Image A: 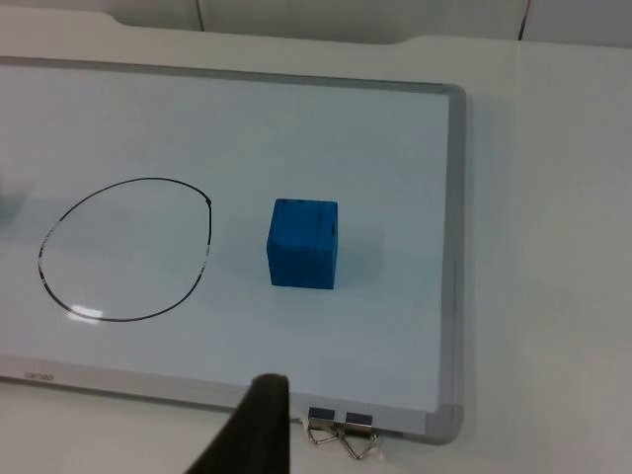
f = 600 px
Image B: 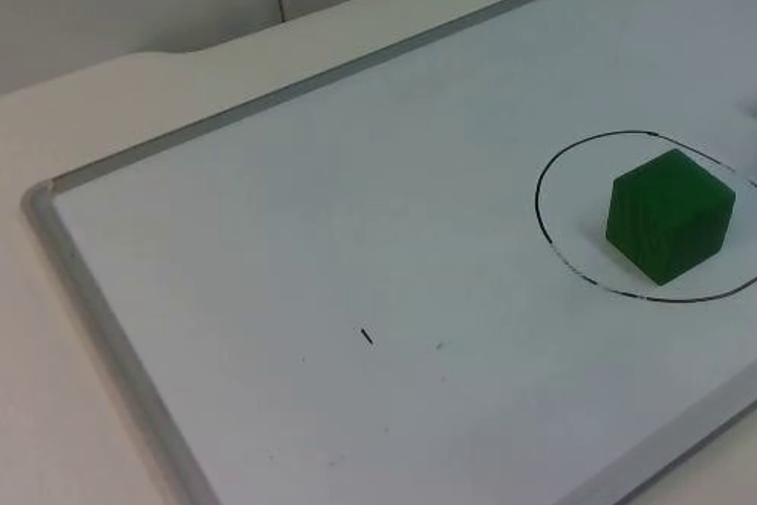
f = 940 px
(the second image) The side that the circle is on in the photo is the right.
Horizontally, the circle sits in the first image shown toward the left.
